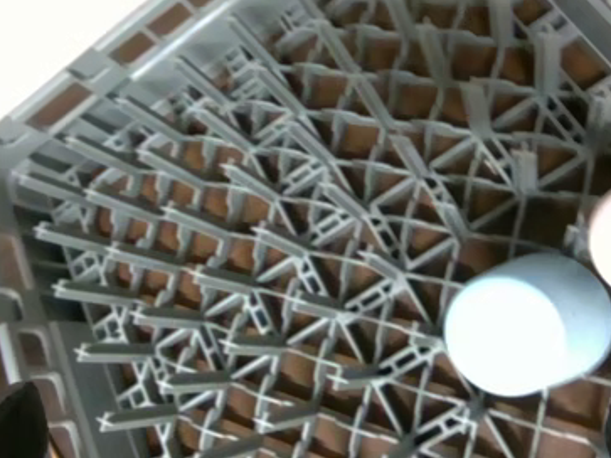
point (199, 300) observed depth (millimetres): 457
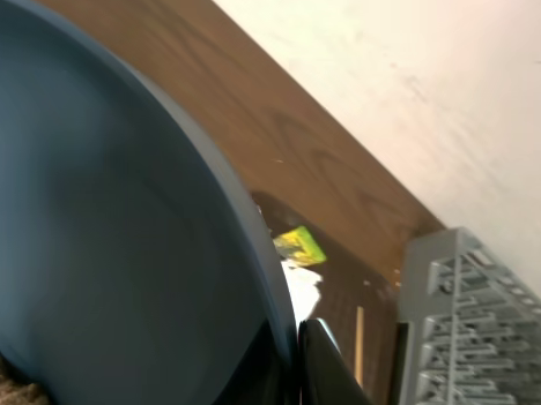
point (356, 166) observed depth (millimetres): 644
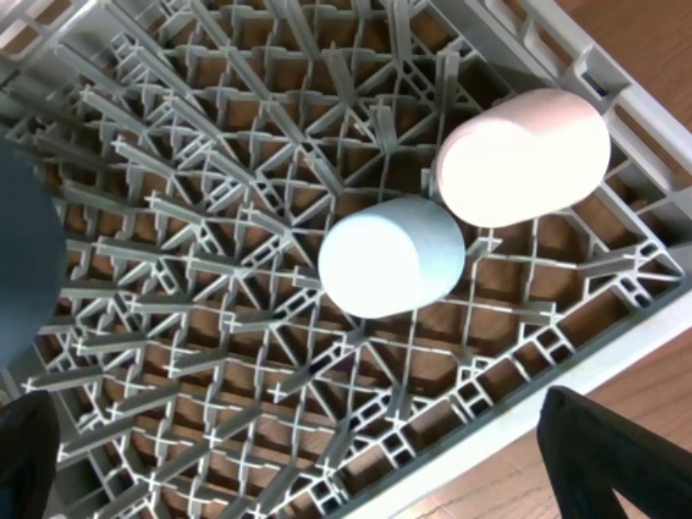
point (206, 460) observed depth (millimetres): 375
